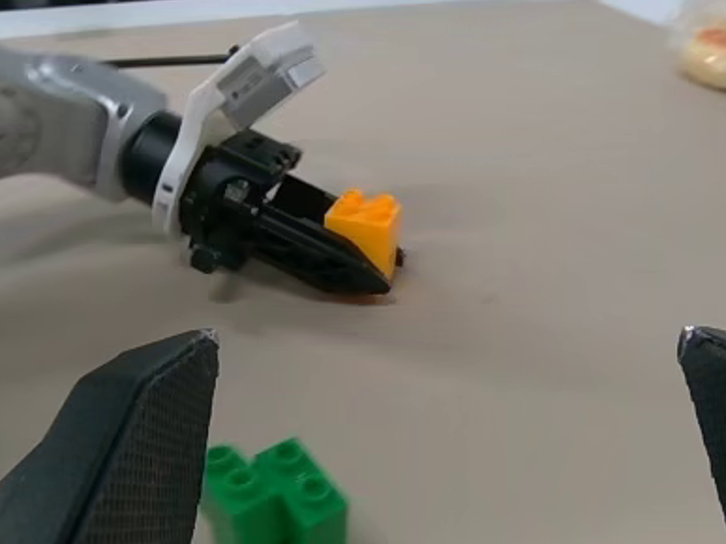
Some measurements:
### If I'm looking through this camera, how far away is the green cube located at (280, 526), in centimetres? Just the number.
21.2

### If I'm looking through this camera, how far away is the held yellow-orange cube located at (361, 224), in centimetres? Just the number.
34.8

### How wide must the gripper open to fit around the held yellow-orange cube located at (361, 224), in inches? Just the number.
1.4

